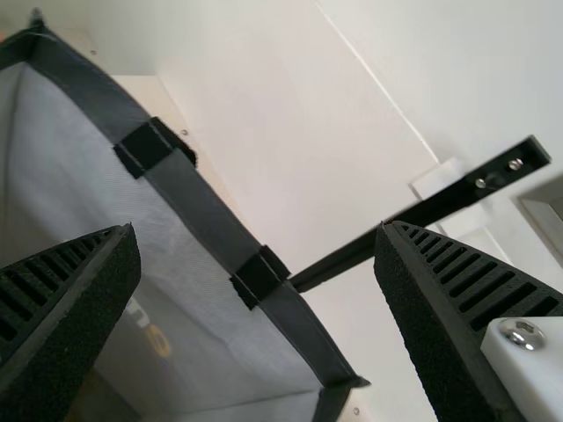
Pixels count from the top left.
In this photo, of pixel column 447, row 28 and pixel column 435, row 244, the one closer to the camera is pixel column 435, row 244.
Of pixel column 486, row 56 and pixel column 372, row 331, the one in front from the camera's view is pixel column 486, row 56.
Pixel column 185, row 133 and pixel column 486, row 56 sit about 23.4 in from each other.
